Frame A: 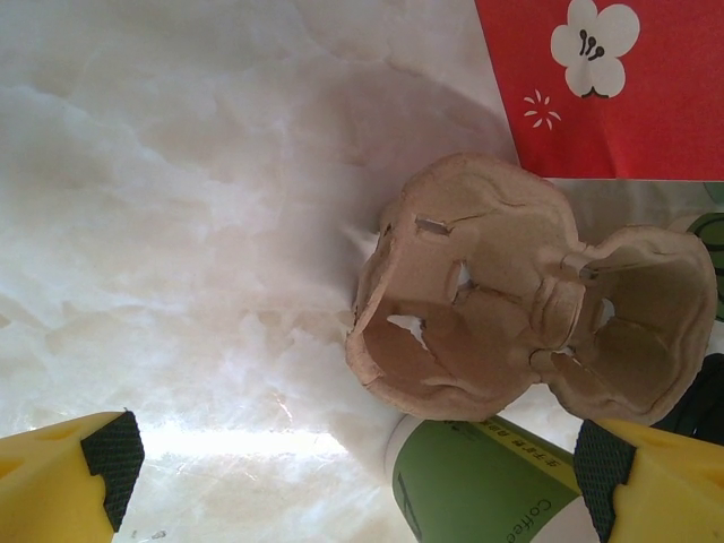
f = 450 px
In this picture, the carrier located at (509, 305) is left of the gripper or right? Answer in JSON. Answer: {"result": "right"}
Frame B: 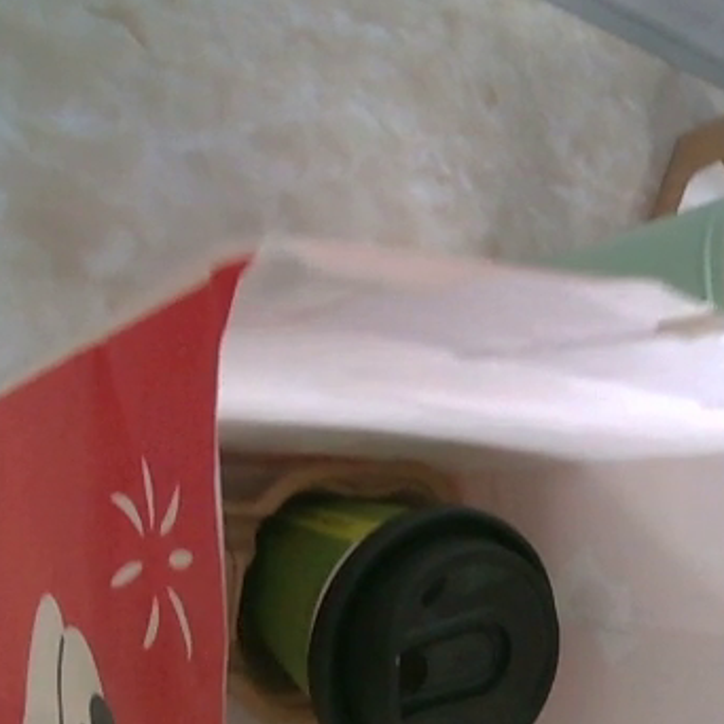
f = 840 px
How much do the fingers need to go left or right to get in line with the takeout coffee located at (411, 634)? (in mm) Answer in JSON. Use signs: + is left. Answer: {"left_mm": -12}
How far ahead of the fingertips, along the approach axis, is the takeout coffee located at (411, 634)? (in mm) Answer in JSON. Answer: {"result_mm": 118}
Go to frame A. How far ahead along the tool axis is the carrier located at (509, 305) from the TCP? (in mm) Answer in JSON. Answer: {"result_mm": 115}
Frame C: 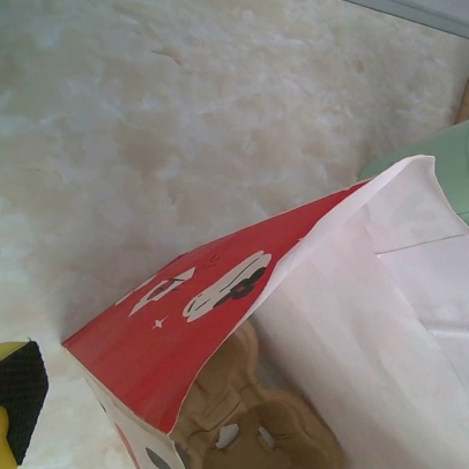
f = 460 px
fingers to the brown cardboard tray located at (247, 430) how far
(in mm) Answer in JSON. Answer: {"result_mm": 301}
